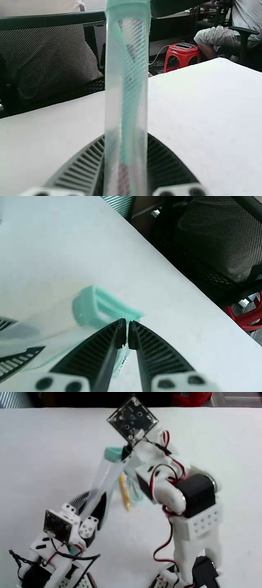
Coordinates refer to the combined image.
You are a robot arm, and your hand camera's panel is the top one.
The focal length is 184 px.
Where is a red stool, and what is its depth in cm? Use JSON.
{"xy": [181, 51], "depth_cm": 170.9}
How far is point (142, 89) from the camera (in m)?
0.138
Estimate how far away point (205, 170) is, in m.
0.317
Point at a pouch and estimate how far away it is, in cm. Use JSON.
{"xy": [126, 102], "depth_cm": 13.4}
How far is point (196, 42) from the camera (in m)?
1.695
